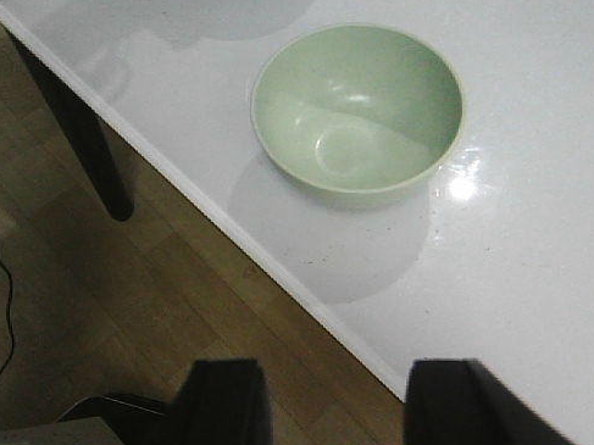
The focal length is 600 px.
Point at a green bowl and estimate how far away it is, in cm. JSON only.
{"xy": [357, 105], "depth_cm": 43.0}
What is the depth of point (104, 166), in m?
1.053
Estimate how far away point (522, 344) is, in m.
0.366
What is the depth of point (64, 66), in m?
0.470
